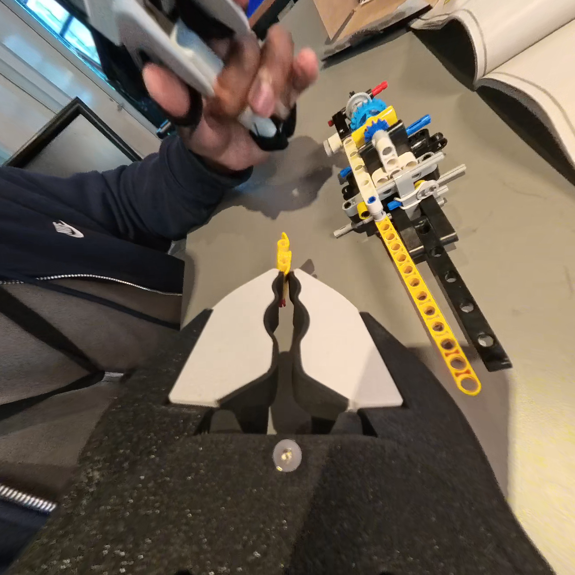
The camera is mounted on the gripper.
the spot at column 77, row 189 camera range: 322 millimeters
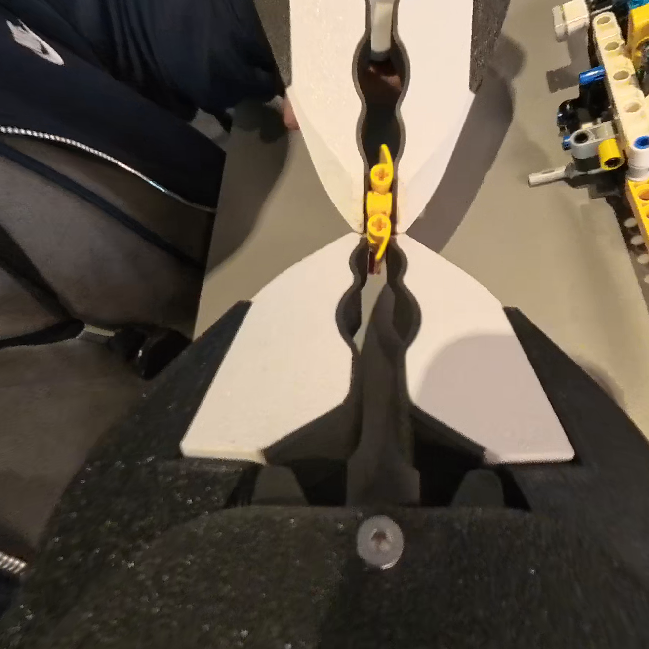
the spot at column 305, row 167 camera range: 250 millimeters
